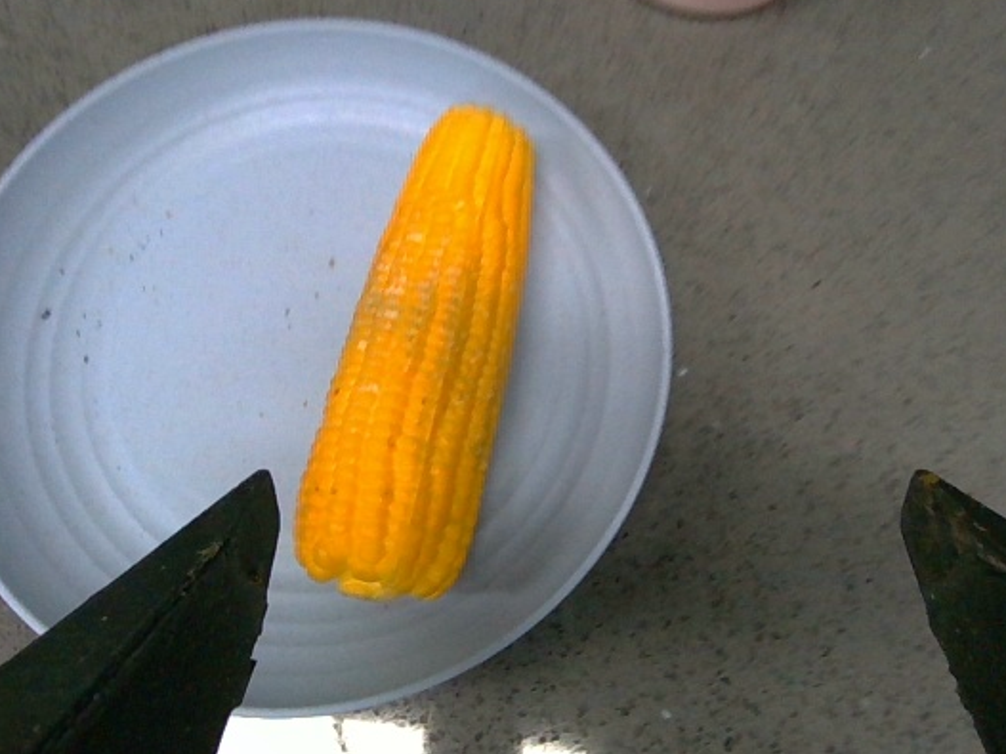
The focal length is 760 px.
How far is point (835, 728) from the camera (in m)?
0.232
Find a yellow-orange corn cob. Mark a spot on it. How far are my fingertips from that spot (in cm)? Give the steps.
Where the fingertips would meet: pixel (574, 491), depth ≈ 10.0 cm
Yellow-orange corn cob: pixel (392, 483), depth ≈ 19.4 cm
Ahead = object depth − fingertip depth = 19.4 − 10.0 = 9.4 cm
Right of the fingertips ≈ -3.9 cm
Down from the fingertips ≈ 1.9 cm
Straight-line distance = √(ahead² + right² + down²) = √(9.4² + (-3.9)² + 1.9²) = 10.4 cm
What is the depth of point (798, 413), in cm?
26.5
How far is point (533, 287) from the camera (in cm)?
26.1
